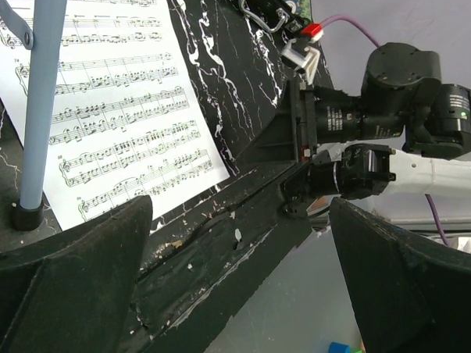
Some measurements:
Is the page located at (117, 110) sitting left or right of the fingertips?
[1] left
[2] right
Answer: 1
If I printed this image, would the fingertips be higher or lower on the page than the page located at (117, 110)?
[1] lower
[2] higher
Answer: 1
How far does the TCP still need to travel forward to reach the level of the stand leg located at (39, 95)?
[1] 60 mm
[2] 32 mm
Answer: 1
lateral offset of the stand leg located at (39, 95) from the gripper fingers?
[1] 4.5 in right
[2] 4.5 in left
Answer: 2
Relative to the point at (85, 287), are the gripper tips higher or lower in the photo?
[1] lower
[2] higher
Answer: 2
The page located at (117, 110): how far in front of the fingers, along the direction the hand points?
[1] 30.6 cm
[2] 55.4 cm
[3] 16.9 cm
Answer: 3
